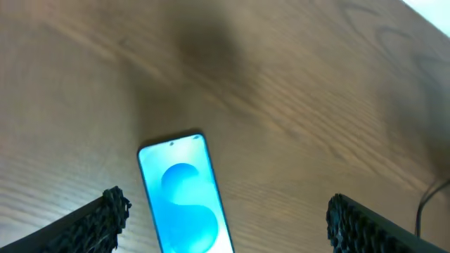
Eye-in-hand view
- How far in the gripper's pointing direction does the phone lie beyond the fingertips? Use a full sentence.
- In the pointing direction, the distance still to close between the jaws and the phone is 12.1 centimeters.
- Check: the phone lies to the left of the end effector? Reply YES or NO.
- YES
